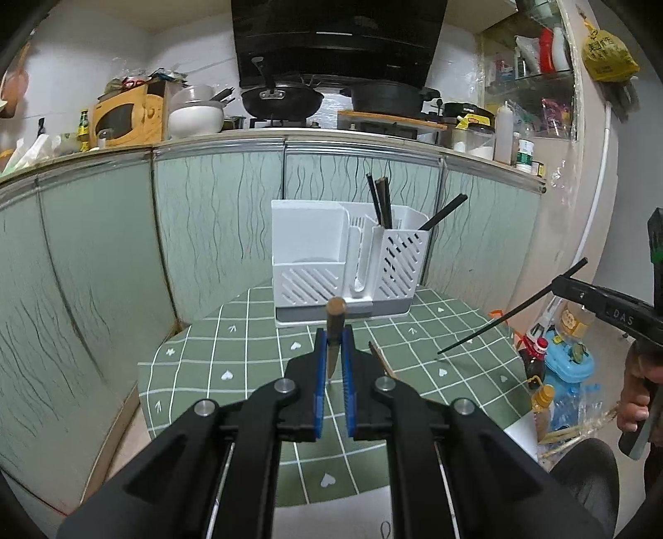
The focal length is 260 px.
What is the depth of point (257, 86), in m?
0.970
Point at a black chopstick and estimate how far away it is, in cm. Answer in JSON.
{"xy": [459, 199], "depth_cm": 32.8}
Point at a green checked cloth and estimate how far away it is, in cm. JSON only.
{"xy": [233, 350], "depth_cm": 33.8}
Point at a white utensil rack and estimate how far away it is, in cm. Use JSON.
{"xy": [330, 249], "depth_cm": 37.3}
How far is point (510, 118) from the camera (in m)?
0.604
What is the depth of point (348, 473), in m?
0.198
